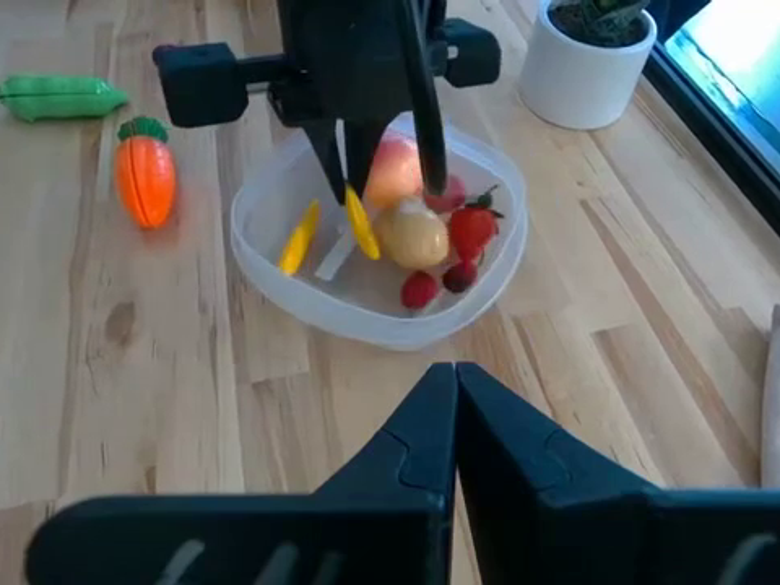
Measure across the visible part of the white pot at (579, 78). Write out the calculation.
Actual span ≈ 9.8 cm
Opposite edges: (529, 49), (637, 78)
Span in pixels = √((637 − 529)² + (78 − 49)²) = 112 px
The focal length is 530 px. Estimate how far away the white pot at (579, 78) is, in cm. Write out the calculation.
Depth = focal length × actual span ÷ span in pixels = 530 × 9.8 ÷ 112 = 46.4 cm
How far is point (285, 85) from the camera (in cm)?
27.6
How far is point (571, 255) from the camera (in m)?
0.393
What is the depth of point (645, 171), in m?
0.460
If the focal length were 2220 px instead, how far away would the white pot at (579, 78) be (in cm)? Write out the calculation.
Depth = focal length × actual span ÷ span in pixels = 2220 × 9.8 ÷ 112 = 194.2 cm
